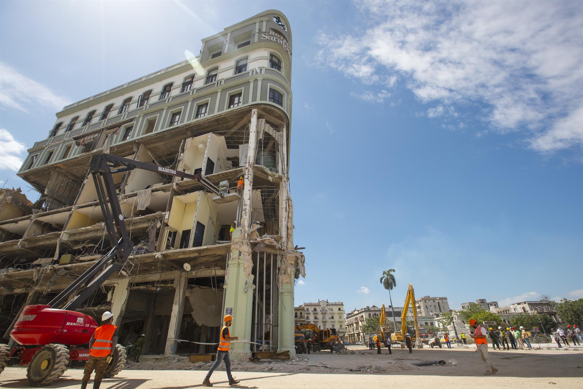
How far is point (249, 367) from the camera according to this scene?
11.5m

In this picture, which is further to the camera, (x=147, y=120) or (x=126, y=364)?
(x=147, y=120)

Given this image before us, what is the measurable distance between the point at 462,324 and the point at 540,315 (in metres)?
21.4

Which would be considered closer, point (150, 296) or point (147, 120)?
point (150, 296)

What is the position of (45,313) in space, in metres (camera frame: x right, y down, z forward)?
(-7.30, 3.52, 8.23)

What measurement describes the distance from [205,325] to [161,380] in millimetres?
12732

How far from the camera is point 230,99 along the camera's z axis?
947 inches

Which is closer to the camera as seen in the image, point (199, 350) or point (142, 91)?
point (199, 350)

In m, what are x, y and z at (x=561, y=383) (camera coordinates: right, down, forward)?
(5.80, 4.07, 5.95)

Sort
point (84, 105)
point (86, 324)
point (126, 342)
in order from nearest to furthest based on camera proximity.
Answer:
point (86, 324) < point (126, 342) < point (84, 105)

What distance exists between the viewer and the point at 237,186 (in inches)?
757

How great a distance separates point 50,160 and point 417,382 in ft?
123

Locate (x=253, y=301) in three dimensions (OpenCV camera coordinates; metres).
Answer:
(-3.45, 9.76, 25.25)

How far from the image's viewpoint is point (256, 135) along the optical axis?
20875 millimetres

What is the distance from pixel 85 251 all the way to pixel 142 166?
1406cm

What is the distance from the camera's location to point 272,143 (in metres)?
23.8

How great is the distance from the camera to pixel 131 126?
1096 inches

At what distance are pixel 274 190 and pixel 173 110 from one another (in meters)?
12.9

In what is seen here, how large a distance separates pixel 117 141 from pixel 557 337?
135 feet

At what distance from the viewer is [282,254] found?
1772 centimetres

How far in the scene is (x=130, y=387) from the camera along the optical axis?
20.9ft

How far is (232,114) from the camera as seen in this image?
22.4m

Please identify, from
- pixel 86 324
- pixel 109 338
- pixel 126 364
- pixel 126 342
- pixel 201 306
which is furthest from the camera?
pixel 126 342
